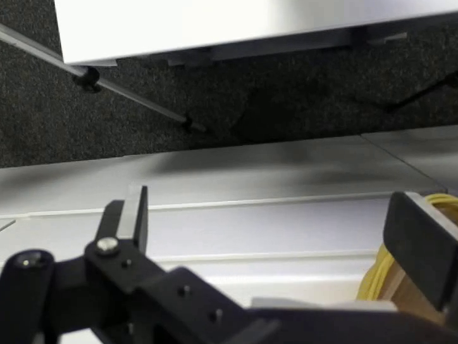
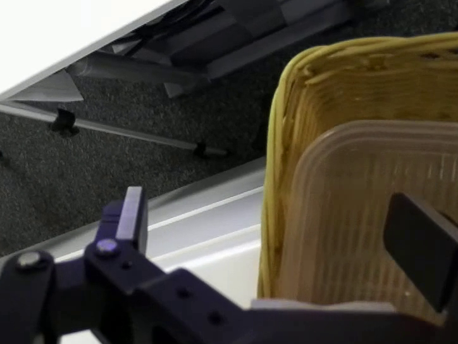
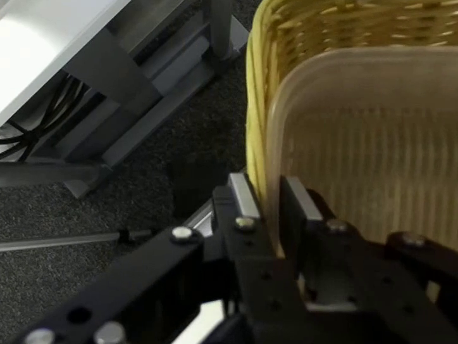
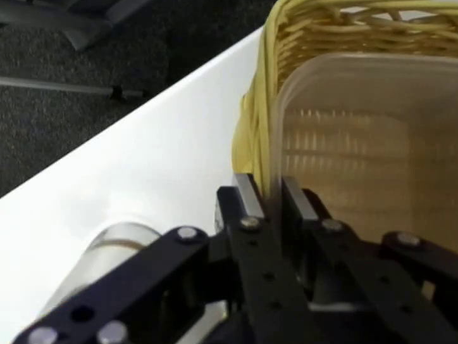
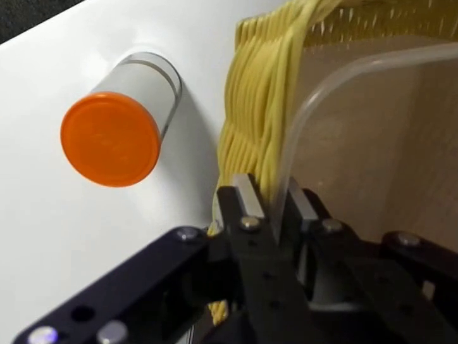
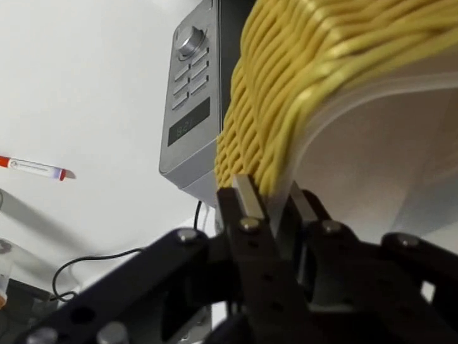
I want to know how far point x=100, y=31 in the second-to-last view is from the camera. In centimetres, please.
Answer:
About 40.2 cm from the camera.
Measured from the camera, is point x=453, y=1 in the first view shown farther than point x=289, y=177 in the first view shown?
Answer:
nope
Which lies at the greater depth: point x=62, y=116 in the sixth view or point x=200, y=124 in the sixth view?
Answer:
Point x=62, y=116 in the sixth view is further away.
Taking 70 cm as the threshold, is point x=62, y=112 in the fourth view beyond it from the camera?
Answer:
yep
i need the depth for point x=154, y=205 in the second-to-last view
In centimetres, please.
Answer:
Its depth is about 49.6 cm.
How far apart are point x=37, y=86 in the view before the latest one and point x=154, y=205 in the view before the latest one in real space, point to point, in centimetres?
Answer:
18.3 cm or so.
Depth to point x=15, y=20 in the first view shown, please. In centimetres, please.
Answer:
Depth: 124.9 cm.
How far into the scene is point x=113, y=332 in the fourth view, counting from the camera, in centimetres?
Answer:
I'd say 8.5 cm.
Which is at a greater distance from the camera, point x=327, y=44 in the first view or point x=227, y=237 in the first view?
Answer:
Point x=327, y=44 in the first view is more distant.
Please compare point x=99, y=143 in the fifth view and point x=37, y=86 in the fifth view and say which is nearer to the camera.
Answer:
The closer one is point x=99, y=143 in the fifth view.
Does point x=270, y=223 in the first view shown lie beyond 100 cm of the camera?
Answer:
nope
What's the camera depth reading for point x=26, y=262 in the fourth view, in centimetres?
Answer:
That's 32.8 cm.
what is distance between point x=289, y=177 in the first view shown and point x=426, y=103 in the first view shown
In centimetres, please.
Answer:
roughly 65.1 cm
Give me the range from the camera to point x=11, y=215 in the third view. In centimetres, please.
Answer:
112.8 cm.
